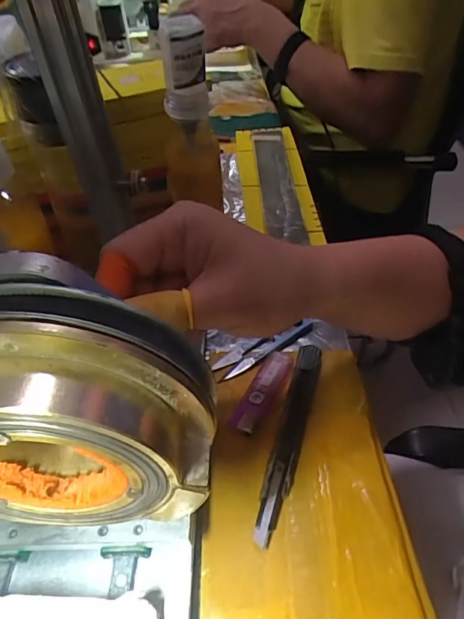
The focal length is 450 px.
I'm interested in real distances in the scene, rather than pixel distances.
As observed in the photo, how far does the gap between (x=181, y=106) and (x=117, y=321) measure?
0.286 meters

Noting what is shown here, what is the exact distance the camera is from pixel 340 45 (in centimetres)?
71.4

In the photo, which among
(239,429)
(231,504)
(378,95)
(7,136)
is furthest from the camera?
(378,95)

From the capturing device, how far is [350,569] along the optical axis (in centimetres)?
26.4

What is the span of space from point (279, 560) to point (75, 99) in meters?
0.302

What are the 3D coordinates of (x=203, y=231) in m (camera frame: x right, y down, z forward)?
(-0.015, -0.042, 0.243)

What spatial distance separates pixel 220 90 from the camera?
2.773ft

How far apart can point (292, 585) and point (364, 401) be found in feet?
0.467

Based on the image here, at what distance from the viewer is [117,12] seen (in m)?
0.957

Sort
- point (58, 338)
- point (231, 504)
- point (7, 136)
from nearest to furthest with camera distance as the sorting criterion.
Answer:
point (58, 338) < point (231, 504) < point (7, 136)

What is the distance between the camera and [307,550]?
27.1 centimetres

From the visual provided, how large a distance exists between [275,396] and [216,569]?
4.91 inches

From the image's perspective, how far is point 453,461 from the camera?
1.576 feet

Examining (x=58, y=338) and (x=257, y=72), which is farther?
(x=257, y=72)

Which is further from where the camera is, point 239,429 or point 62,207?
point 62,207

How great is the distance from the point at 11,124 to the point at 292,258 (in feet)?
0.944

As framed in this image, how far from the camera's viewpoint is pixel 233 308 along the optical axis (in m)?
0.230

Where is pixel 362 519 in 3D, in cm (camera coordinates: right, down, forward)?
(8.3, 13.4, 28.5)

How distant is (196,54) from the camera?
367 mm

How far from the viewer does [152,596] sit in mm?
246

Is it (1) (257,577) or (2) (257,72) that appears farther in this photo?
(2) (257,72)

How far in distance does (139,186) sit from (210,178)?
142 millimetres

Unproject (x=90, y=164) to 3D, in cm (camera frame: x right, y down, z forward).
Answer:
(-9.5, -9.7, 30.0)
